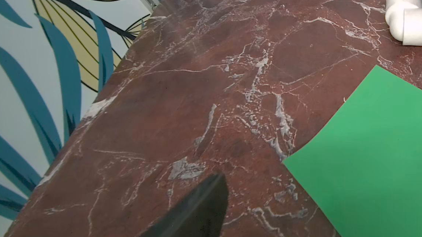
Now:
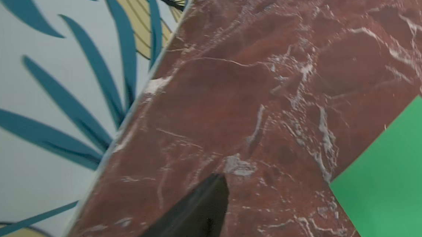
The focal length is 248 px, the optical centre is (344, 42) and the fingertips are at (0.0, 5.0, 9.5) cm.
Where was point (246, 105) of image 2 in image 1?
[196, 108]
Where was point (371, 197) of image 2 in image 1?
[333, 169]
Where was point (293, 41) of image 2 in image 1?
[249, 41]
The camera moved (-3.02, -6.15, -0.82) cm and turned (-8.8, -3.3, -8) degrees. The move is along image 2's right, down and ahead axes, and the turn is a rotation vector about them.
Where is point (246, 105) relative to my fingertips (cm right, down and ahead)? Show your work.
Match in image 1: (196, 108)
Lens distortion: small
Without the rotation = (196, 108) rotated by (8.8, 3.3, 8) degrees = (213, 48)
Disparity in y = 48 − 105 = -57 px
Pixels from centre = 48 − 42 = 6 px
Depth = (focal length × move down − pixels from centre × move ahead) / disparity = (248 × (-6.15) − 6 × (-0.82)) / (-57) = (-1525.2 − (-4.92)) / (-57) = -1520.28 / (-57) = 26.7 cm
Right of the camera ≈ -10.6 cm
Down from the camera ≈ 6.5 cm
Offset = (right, down, depth) − fingertips = (-10.6, 6.5, 26.7) − (0.0, 5.0, 9.5) = (-10.6, 1.5, 17.2) cm
If I closed now, would that point be between the fingertips? no
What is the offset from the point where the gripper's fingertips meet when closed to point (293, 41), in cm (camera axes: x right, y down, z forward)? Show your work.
Match in image 1: (249, 41)
Lens distortion: small
Without the rotation = (249, 41) rotated by (8.8, 3.3, 8) degrees = (267, -9)
Disparity in y = -9 − 41 = -50 px
Pixels from centre = -9 − 42 = -51 px
Depth = (focal length × move down − pixels from centre × move ahead) / disparity = (248 × (-6.15) − (-51) × (-0.82)) / (-50) = (-1525.2 − 41.82) / (-50) = -1567.02 / (-50) = 31.3 cm
Right of the camera = (x − centre x) × depth / focal length = (293 − 344) × 31.3 / 248 = -6.4 cm
Down from the camera = (y − centre y) × depth / focal length = (41 − 42) × 31.3 / 248 = -0.1 cm
Offset = (right, down, depth) − fingertips = (-6.4, -0.1, 31.3) − (0.0, 5.0, 9.5) = (-6.4, -5.1, 21.8) cm
If I closed now, would that point be between the fingertips? no
